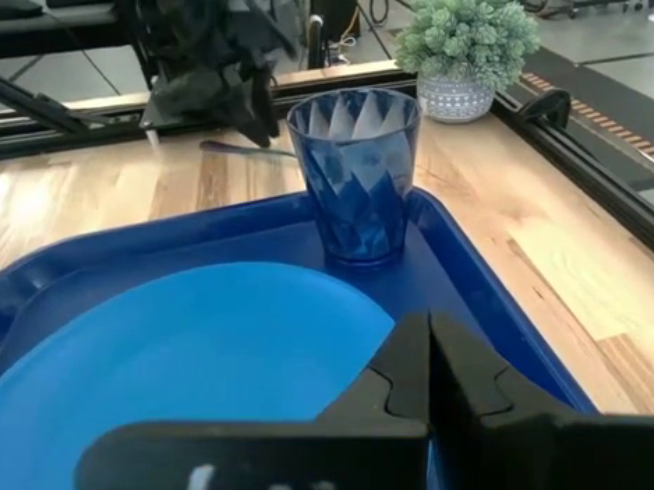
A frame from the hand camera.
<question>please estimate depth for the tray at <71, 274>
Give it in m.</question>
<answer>0.356 meters.</answer>
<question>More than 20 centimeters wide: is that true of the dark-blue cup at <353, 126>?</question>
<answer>No.</answer>
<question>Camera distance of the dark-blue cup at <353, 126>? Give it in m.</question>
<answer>0.335 meters.</answer>
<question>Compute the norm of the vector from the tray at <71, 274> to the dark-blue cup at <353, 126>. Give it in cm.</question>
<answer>25.0 centimeters.</answer>
